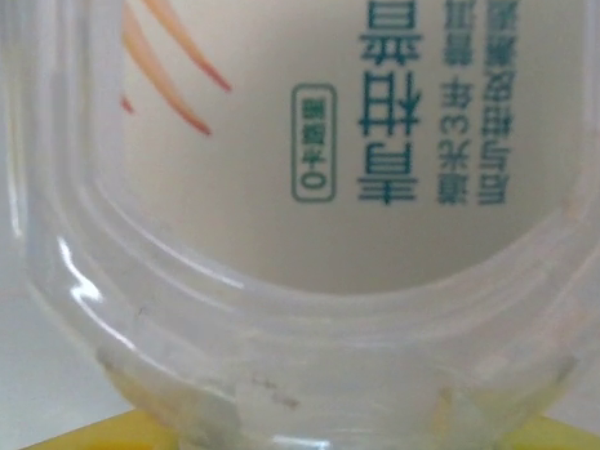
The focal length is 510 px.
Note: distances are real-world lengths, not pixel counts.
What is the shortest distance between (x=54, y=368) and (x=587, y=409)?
0.191 m

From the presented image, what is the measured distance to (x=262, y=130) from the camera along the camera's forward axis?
55 millimetres

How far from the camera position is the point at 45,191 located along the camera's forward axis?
0.198 metres

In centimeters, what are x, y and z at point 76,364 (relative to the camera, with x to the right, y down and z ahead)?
(-8.4, 5.3, 19.3)

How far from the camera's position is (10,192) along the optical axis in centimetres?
20.4

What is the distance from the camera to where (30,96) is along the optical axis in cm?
20.5

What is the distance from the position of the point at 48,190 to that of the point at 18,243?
0.025 m

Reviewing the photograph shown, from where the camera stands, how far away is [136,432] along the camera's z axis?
0.243ft

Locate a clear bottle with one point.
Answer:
[341,183]

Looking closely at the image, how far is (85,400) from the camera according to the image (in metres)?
0.191

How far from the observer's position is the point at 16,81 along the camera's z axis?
208mm

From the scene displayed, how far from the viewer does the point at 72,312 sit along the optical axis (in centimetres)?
18.6

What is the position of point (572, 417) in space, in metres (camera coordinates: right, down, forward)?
(0.089, 0.063, 0.159)
